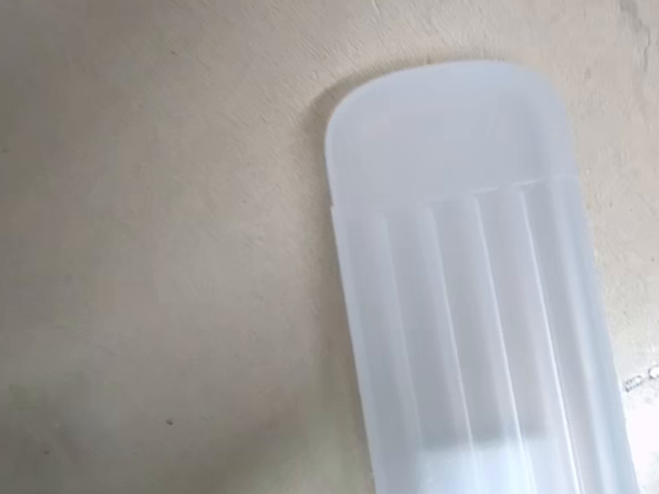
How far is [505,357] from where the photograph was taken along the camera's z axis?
0.559 feet

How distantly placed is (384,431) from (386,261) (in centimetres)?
4.8

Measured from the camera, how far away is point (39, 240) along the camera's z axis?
7.51 inches

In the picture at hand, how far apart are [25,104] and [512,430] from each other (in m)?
0.171

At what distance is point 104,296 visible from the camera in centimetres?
18.7

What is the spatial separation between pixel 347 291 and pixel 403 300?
1.7 cm

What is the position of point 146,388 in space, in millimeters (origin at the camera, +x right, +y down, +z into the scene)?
(-49, 39, 183)

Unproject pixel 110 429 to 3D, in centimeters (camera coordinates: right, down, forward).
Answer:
(-5.9, 4.9, 18.3)

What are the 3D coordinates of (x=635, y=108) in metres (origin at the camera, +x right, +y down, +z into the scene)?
(0.102, -0.044, 0.173)

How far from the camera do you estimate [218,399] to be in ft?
0.590

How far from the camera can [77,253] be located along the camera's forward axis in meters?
0.189

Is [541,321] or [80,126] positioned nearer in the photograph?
[541,321]

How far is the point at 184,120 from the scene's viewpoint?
190 millimetres

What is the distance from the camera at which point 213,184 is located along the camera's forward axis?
0.187 metres

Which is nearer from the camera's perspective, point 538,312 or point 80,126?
point 538,312

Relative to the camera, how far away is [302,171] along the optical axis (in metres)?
0.184

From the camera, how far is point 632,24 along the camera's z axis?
0.176 m

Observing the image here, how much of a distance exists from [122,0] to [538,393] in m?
0.171

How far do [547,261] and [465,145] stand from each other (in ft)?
0.144

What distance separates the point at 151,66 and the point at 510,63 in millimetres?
111
